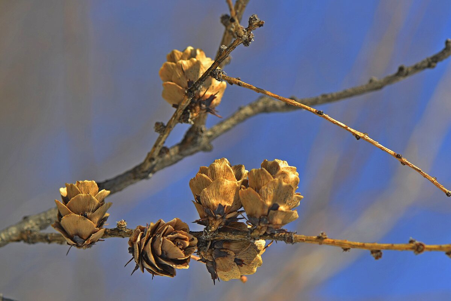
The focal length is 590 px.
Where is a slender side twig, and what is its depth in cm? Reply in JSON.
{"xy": [191, 95], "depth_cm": 18.3}
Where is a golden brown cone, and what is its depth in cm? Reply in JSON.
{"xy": [271, 196], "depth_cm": 15.4}
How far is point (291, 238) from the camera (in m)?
0.15
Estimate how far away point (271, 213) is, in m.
0.15
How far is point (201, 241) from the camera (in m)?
0.16
